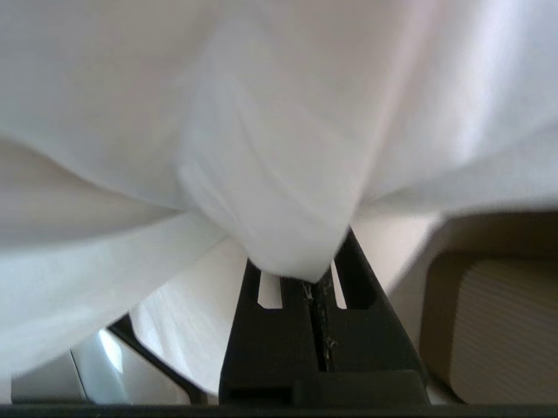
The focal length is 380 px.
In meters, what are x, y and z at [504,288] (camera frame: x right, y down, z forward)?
(0.352, 0.125, 0.584)

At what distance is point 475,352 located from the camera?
62.0cm

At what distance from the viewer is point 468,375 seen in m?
0.63

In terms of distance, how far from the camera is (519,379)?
21.44 inches

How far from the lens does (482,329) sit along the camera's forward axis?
610mm

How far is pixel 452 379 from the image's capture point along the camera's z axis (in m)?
0.67

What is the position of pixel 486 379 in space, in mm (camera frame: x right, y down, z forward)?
(333, 274, 599)

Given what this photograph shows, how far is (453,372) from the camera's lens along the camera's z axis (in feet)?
2.19

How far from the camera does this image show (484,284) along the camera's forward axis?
0.62 meters

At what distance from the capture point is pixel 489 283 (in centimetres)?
61.1

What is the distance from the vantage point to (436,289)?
2.344 feet
